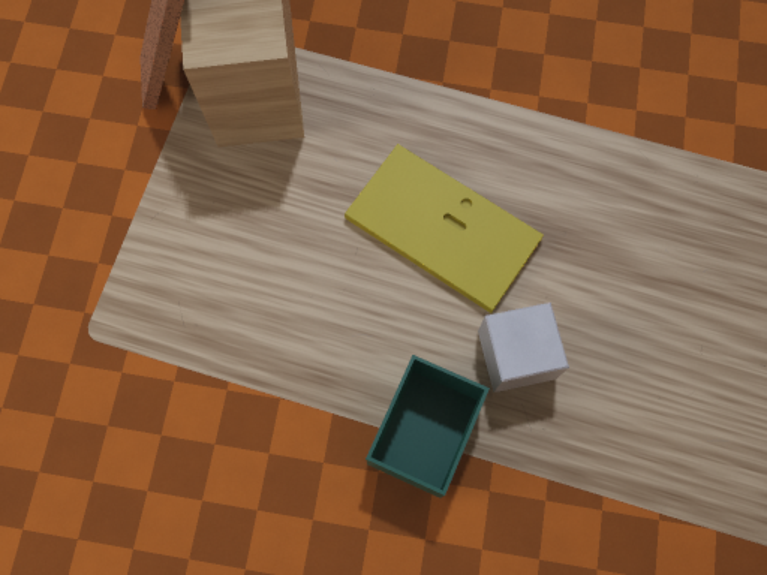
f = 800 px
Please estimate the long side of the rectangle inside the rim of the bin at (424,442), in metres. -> approximately 0.07 meters
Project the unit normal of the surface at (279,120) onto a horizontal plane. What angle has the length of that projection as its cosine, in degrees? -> approximately 0 degrees
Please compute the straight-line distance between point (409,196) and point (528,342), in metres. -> approximately 0.14 meters
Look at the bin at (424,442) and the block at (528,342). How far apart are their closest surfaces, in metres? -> approximately 0.01 meters
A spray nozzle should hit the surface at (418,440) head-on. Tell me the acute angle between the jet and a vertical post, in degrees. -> approximately 0 degrees
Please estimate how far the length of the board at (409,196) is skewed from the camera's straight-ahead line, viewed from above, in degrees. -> approximately 54 degrees
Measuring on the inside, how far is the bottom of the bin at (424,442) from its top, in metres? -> approximately 0.04 meters
